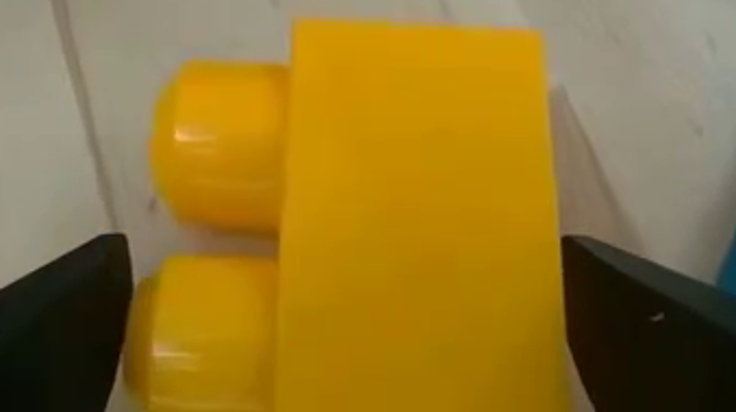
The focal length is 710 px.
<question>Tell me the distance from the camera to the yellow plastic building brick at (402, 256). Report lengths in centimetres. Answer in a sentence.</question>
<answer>In camera coordinates, the yellow plastic building brick at (402, 256) has a depth of 9.5 cm.</answer>
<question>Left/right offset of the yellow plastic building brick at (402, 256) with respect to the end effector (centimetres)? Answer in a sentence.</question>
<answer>To line the gripper up with the yellow plastic building brick at (402, 256), it needs to move 0.6 cm to the right.</answer>
